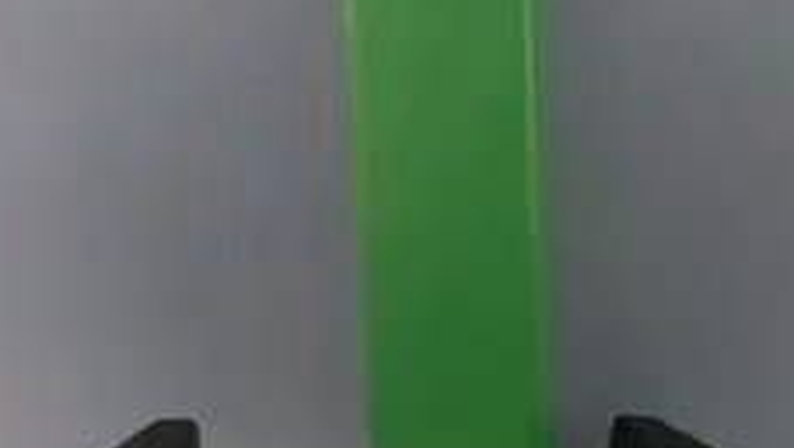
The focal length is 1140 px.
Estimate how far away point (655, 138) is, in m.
0.103
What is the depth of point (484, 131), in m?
0.089
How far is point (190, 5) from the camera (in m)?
0.106
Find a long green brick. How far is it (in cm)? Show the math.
Position in the image: (449, 313)
Endpoints: (361, 344), (550, 339)
Span in the image = √((550 − 361)² + (344 − 339)²) = 189 px
Actual span ≈ 1.5 cm
Distance = focal length × actual span ÷ span in the image = 1140 × 1.5 ÷ 189 = 9.0 cm
